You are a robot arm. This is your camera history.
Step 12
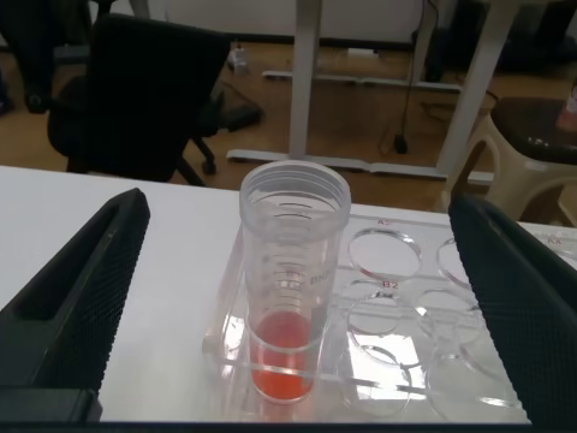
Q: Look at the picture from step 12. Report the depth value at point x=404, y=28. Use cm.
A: 280.7 centimeters
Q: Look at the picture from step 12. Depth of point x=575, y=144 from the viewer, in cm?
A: 89.3 centimeters
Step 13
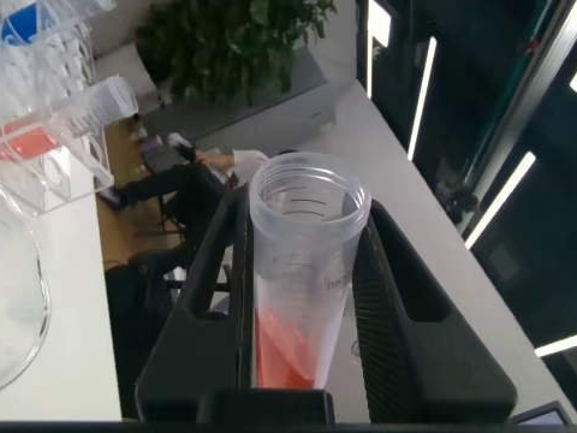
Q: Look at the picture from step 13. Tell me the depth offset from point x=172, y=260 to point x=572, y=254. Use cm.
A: 329.8 centimeters
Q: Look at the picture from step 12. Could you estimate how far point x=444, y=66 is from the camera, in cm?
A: 245.4 centimeters
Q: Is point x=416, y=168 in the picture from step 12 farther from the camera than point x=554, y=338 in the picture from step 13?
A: no
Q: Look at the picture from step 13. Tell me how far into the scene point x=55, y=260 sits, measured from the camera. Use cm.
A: 32.2 centimeters
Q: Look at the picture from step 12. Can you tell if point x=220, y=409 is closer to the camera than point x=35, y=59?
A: yes
